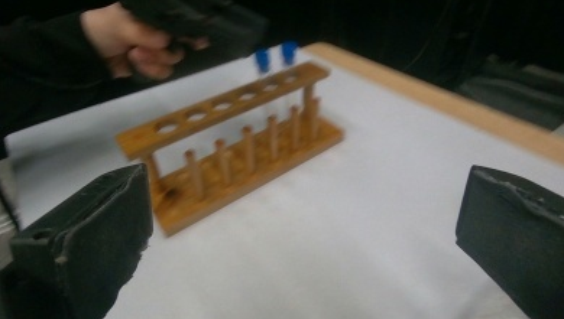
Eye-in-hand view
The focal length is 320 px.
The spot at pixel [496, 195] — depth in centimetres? The camera is 7.5 centimetres from the spot at pixel [496, 195].
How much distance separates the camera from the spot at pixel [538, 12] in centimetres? Roughly 168.9 centimetres from the viewpoint.
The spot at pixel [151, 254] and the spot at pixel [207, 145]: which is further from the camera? Looks like the spot at pixel [207, 145].
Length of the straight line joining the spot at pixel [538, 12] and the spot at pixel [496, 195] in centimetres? Around 221.5 centimetres.
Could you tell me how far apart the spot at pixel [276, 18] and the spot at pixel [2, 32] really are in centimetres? approx 130.0 centimetres
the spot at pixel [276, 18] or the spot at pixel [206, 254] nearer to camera The spot at pixel [206, 254], it seems.
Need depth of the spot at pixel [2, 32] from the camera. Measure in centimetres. Its depth is about 27.7 centimetres.
